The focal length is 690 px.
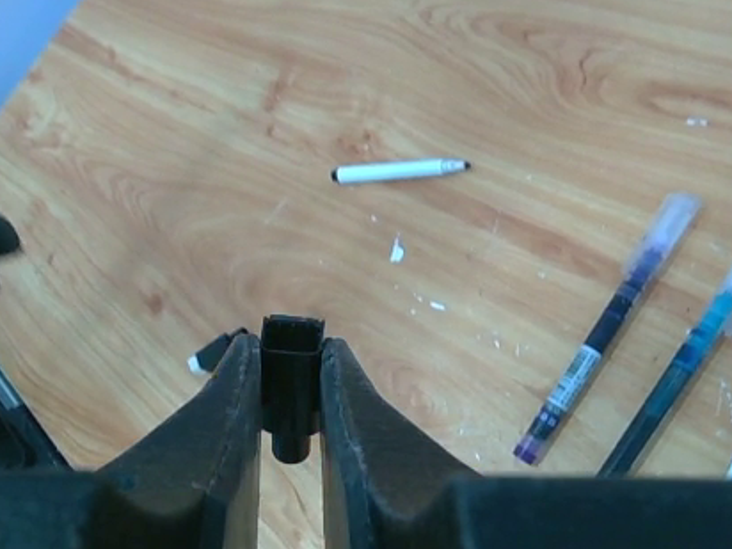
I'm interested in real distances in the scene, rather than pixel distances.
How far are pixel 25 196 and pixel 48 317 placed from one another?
0.14 m

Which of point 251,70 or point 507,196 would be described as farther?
point 251,70

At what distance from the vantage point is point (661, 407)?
11.63 inches

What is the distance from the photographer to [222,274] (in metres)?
0.44

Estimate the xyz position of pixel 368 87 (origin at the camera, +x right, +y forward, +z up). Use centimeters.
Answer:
(0.1, 44.5, 12.0)

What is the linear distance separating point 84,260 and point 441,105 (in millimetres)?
285

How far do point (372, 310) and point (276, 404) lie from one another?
0.24 meters

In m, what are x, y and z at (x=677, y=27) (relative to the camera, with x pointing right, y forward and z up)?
(0.160, 0.368, 0.127)

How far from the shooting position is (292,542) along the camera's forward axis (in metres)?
0.35

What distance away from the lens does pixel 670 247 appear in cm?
32.1

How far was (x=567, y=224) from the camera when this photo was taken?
1.155 feet

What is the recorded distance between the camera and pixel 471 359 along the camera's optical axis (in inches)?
13.62

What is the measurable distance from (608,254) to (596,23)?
14.0 cm

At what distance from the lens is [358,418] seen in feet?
0.32

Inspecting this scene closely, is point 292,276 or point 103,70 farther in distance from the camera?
point 103,70

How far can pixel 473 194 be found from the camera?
0.38 metres

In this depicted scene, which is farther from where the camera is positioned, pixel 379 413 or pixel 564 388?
pixel 564 388

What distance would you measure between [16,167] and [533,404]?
1.635ft

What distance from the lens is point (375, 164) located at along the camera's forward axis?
1.366ft

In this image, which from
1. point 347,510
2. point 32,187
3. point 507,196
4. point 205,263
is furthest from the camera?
point 32,187

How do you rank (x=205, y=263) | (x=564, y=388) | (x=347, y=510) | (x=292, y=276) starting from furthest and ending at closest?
(x=205, y=263), (x=292, y=276), (x=564, y=388), (x=347, y=510)

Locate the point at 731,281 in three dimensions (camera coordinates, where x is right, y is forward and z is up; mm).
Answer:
(153, 305, -3)

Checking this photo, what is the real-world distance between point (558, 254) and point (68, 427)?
327 mm
